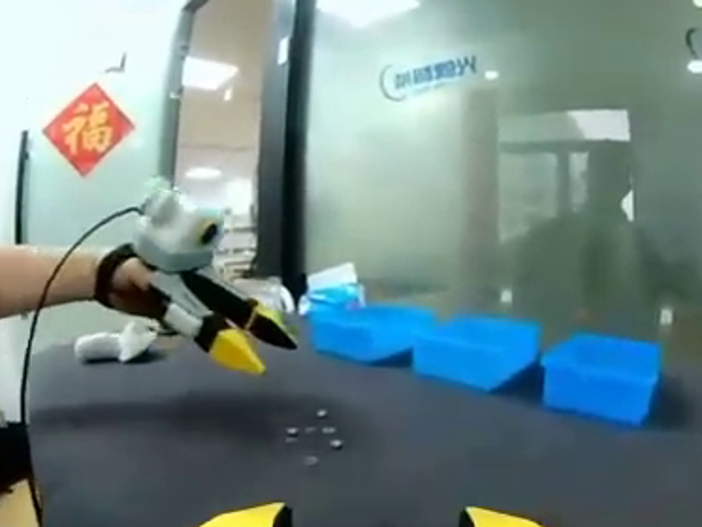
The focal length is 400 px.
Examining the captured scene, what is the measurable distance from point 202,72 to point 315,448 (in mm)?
1874

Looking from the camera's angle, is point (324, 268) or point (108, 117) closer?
point (324, 268)

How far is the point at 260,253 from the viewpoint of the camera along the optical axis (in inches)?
43.14

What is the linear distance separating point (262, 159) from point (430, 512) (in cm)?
104.0

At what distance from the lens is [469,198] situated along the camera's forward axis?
72.5 centimetres

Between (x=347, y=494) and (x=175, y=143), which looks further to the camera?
(x=175, y=143)

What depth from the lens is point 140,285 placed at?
1.101 feet

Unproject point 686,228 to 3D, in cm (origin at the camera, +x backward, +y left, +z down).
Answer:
(-45.0, -50.4, -7.7)

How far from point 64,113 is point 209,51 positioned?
728 millimetres

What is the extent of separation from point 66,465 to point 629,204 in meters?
0.77

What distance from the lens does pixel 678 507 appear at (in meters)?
0.15

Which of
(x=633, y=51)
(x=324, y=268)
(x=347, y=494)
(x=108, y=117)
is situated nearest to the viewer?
(x=347, y=494)

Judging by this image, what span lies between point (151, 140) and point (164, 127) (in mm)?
95

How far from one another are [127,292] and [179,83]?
1.82 metres

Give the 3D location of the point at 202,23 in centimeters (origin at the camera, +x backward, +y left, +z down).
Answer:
(-168.6, 76.8, -126.1)

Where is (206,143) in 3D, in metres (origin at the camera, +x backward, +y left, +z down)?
(-1.636, 0.638, -0.543)

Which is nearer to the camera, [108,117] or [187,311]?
[187,311]

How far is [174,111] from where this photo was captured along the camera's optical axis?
1.74m

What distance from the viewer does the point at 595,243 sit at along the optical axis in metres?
0.56

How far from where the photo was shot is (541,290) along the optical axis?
2.076 feet

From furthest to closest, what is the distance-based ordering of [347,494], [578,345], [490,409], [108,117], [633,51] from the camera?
[108,117]
[633,51]
[578,345]
[490,409]
[347,494]

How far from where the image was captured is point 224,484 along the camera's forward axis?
0.753 ft

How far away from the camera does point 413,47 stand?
0.80m
